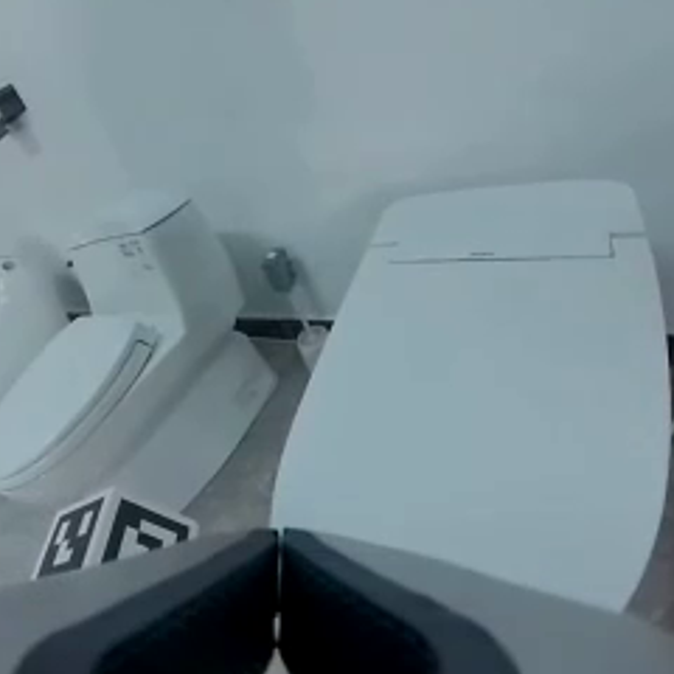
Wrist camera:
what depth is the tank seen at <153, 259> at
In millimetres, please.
875 millimetres

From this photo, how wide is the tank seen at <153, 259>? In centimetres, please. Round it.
27 centimetres

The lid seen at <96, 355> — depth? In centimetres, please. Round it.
86 centimetres

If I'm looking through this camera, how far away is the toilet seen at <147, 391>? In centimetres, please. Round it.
86 centimetres

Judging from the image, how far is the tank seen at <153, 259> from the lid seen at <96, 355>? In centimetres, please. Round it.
24 centimetres

